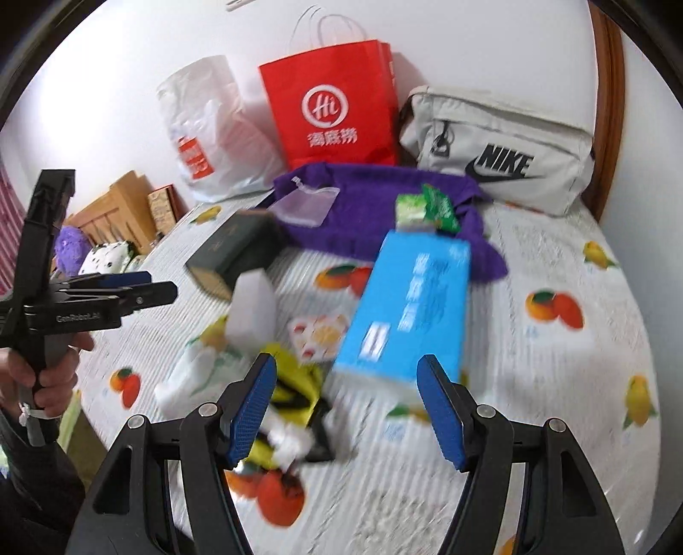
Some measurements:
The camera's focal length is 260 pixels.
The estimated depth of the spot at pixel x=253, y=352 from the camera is 240 millimetres.
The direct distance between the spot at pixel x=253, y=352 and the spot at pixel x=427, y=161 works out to 396 millimetres.
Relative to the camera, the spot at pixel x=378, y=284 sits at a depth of 219 millimetres.
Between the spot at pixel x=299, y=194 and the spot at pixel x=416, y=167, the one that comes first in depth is the spot at pixel x=299, y=194.
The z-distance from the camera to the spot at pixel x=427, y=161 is 397 millimetres.
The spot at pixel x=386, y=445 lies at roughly 180 millimetres from the camera.
